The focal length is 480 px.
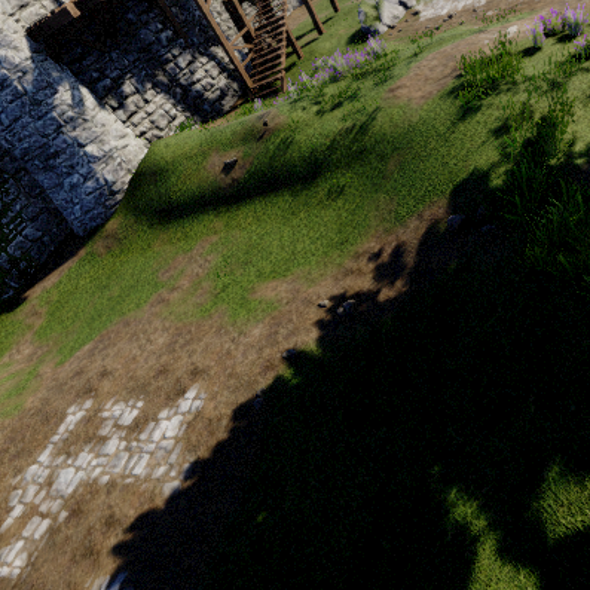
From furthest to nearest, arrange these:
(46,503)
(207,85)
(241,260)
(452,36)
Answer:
1. (207,85)
2. (452,36)
3. (241,260)
4. (46,503)

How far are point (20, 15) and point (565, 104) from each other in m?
15.6

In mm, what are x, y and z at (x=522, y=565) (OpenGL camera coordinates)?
(2278, -2676, -4717)

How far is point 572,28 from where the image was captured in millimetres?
10194

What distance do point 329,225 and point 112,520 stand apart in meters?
7.04

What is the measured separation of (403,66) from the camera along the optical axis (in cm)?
1337

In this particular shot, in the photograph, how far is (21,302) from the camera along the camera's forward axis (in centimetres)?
1636

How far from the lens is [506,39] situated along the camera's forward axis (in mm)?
10593

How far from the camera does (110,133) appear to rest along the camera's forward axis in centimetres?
1627

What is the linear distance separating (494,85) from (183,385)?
8952 mm

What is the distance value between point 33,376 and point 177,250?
485 cm

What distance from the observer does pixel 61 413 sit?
1070 centimetres

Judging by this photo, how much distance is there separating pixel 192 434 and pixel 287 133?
8817 millimetres

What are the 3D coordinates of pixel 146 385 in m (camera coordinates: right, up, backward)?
(-2.95, -1.78, -10.05)

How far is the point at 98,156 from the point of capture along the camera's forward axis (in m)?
16.0

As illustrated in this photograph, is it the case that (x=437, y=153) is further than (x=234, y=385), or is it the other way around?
(x=437, y=153)

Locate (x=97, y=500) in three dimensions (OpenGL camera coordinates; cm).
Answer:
(-322, -335, -842)

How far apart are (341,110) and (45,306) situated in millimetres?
10958

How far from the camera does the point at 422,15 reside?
59.9 ft

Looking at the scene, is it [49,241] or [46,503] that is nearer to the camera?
[46,503]

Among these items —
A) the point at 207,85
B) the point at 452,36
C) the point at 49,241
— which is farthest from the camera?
the point at 207,85

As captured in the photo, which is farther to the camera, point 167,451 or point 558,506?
point 167,451

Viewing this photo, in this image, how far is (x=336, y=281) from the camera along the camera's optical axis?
9.47 metres
